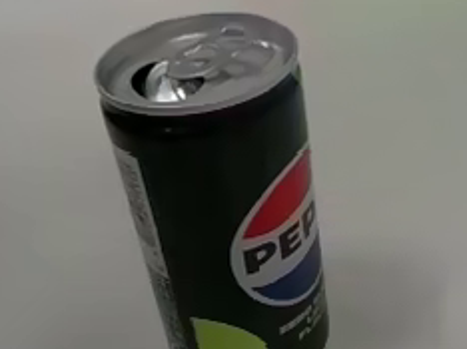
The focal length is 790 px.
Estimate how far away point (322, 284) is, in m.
0.240
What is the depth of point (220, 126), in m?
0.186
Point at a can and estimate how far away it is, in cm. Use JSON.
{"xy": [212, 150], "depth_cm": 18.9}
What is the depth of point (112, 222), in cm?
32.0
